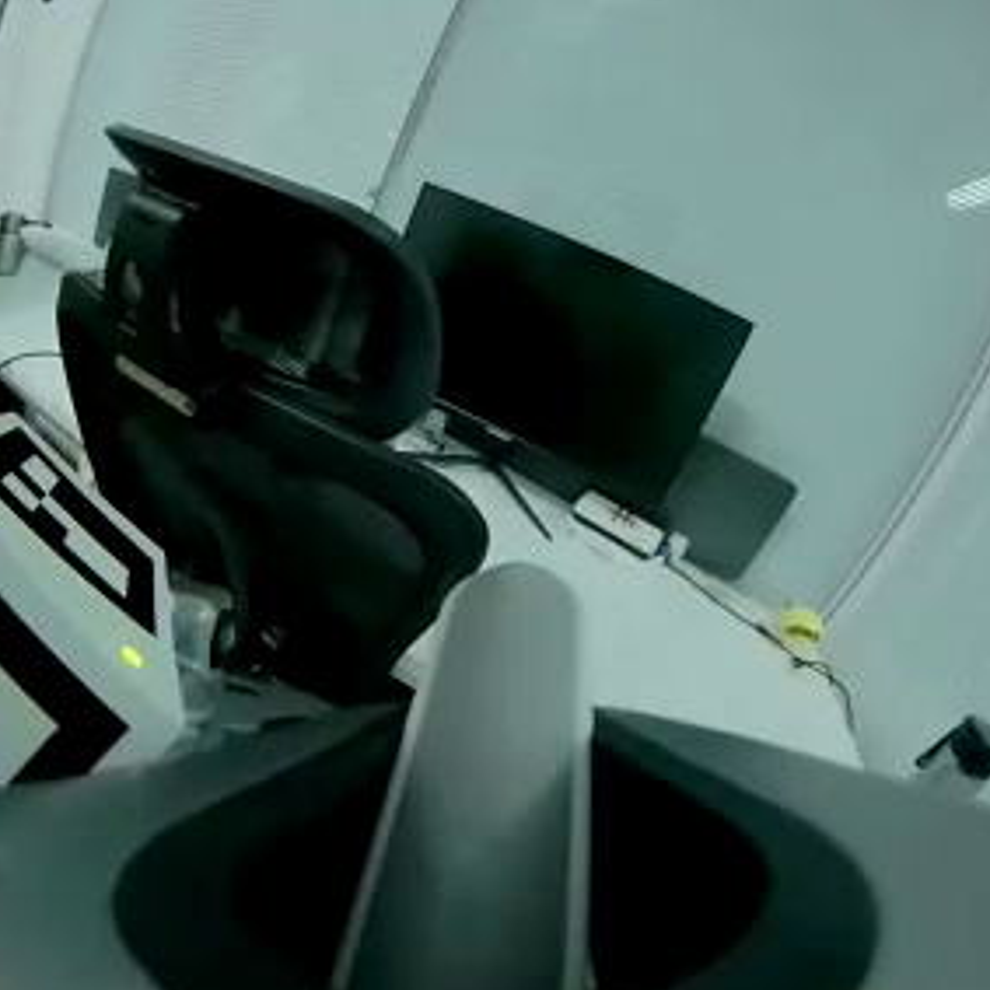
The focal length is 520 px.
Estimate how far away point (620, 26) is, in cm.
87.3
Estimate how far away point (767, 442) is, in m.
0.955
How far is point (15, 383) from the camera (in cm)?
64.6
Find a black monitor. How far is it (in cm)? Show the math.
Position in the image: (575, 355)
Edges: (505, 431), (591, 251)
Size in the image = √((591 − 505)² + (431 − 251)²) = 199 px
Physical size ≈ 34.9 cm
Distance = focal length × physical size / size in the image = 520 × 34.9 / 199 = 91.2 cm
